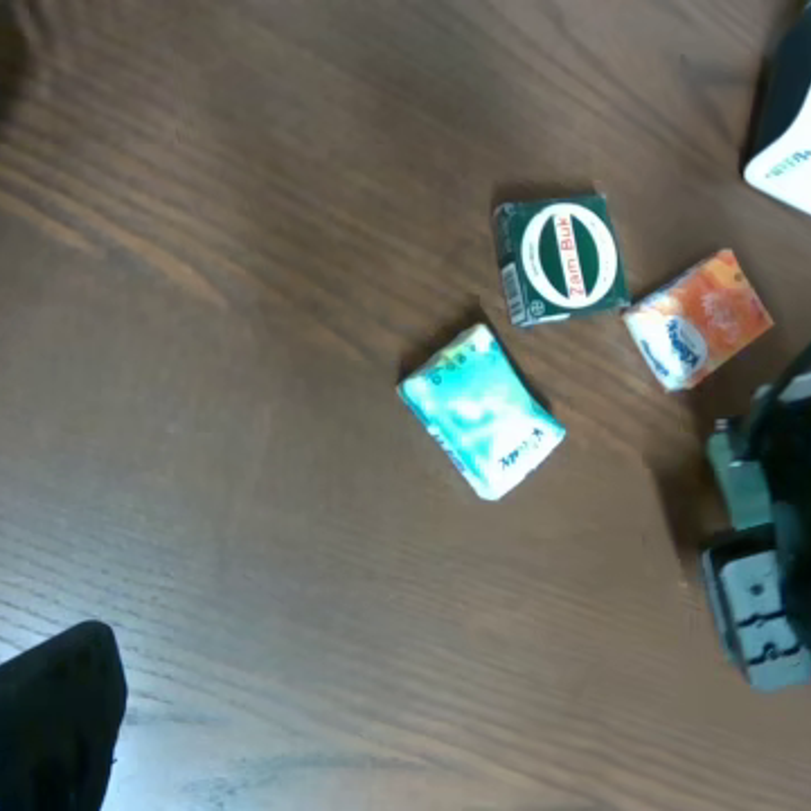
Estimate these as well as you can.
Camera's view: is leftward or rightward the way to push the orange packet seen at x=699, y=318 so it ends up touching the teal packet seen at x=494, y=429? Leftward
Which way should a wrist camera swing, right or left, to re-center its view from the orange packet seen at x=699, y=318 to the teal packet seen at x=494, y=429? Left
